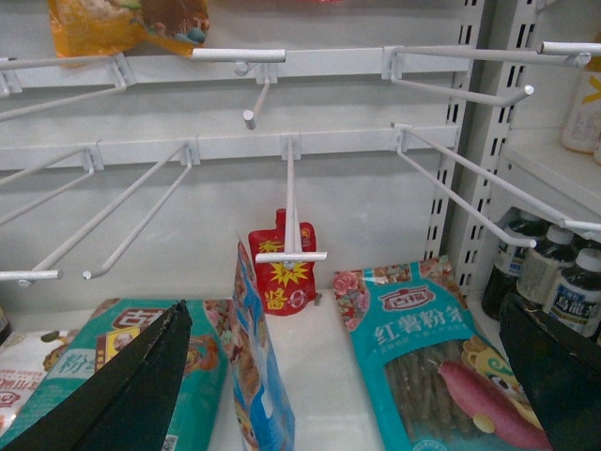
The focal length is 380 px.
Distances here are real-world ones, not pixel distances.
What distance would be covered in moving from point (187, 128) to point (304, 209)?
0.650ft

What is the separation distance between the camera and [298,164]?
0.529 m

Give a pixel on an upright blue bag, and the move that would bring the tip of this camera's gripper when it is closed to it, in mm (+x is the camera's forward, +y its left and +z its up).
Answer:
(258, 366), offset (214, 50, -86)

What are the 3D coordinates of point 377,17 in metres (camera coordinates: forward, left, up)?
(0.444, -0.082, 0.262)

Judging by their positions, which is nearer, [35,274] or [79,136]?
[35,274]

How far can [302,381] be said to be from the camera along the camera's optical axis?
484 millimetres

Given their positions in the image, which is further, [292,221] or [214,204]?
[214,204]

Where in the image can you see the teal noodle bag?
(437, 366)

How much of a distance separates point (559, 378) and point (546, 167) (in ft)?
1.525

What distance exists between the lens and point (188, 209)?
0.547 meters

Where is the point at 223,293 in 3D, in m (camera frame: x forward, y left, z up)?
(0.628, 0.140, -0.094)

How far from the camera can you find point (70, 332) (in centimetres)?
56.6

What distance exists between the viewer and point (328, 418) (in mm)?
437

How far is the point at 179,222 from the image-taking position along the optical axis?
1.830 ft

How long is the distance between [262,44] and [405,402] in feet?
1.457

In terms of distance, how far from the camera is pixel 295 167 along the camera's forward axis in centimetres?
53.1

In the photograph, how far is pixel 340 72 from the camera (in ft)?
1.470

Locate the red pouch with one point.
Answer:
(282, 268)

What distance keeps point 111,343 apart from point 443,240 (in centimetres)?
53.5

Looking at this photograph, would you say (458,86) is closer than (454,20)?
No
